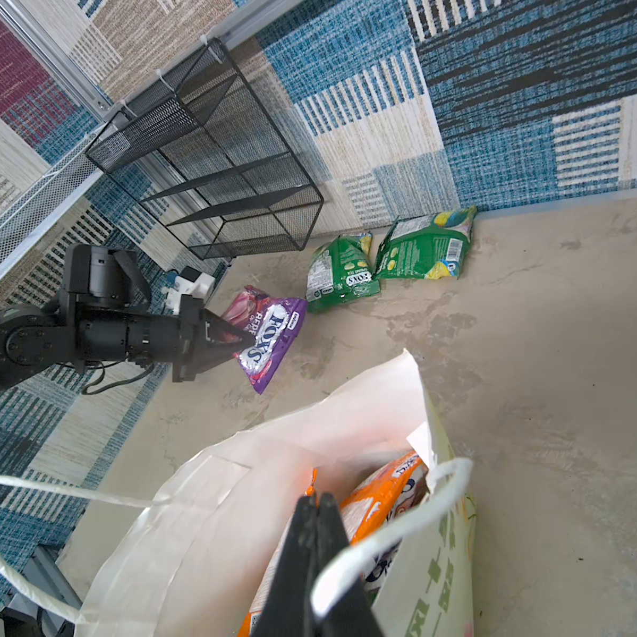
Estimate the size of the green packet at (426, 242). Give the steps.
True size ≈ 14.6 cm
Endpoints: (382, 243), (470, 242)
Apparent size = √((470 - 382)² + (243 - 242)²) = 88 px
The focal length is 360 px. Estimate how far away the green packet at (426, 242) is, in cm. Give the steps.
Distance = focal length × true size / apparent size = 360 × 14.6 / 88 = 59.7 cm
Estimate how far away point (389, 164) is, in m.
0.623
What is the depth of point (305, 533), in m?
0.078
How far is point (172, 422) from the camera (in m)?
0.702
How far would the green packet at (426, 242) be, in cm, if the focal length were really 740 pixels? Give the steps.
Distance = focal length × true size / apparent size = 740 × 14.6 / 88 = 122.8 cm
